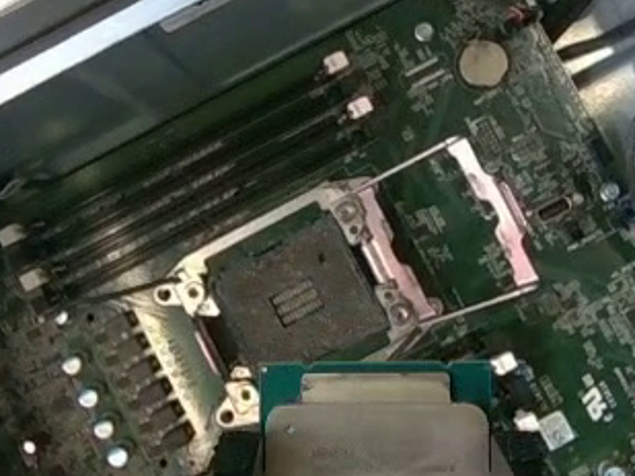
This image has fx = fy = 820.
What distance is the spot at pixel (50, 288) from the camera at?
Somewhere near 0.33 m.
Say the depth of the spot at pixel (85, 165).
Depth: 0.34 m.
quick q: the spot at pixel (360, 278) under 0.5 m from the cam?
yes
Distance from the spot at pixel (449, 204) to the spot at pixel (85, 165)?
They're about 0.15 m apart.
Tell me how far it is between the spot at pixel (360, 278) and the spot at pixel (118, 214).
It's about 0.10 m.
